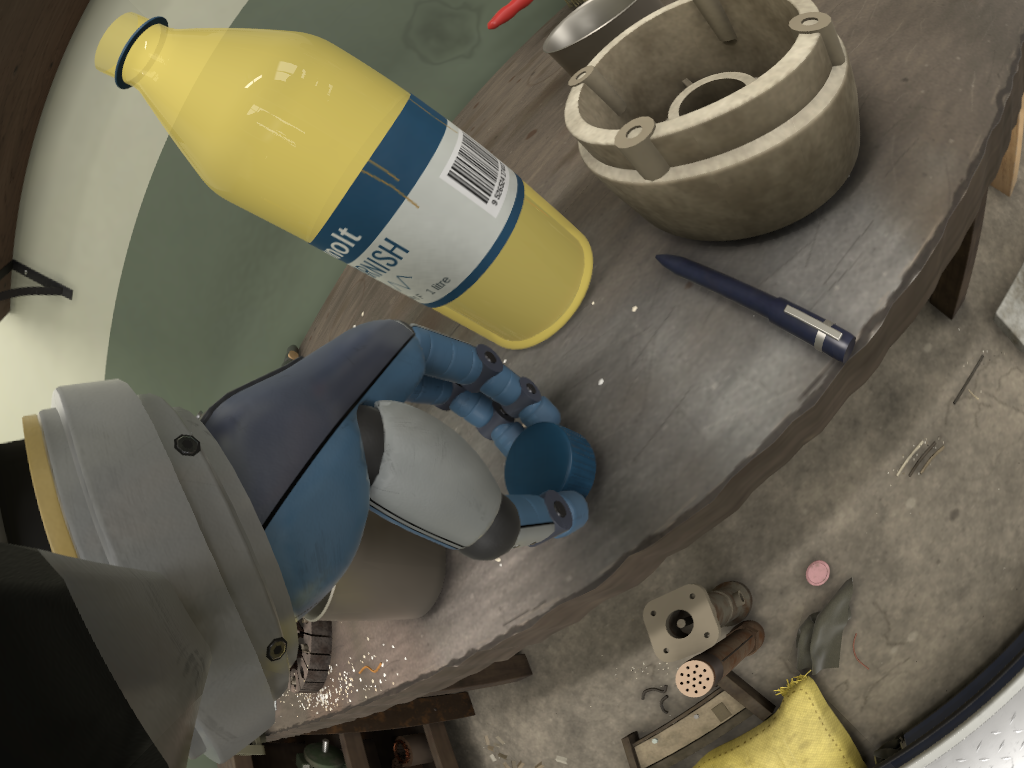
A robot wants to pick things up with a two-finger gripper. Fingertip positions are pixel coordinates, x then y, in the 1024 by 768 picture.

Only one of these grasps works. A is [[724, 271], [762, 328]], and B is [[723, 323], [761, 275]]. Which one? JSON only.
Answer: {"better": "B", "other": "too_narrow"}

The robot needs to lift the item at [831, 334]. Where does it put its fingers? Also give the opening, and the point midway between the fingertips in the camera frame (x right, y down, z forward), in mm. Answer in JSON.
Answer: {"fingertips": [[720, 331], [762, 266]], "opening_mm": 31, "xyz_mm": [84, -31, 131]}

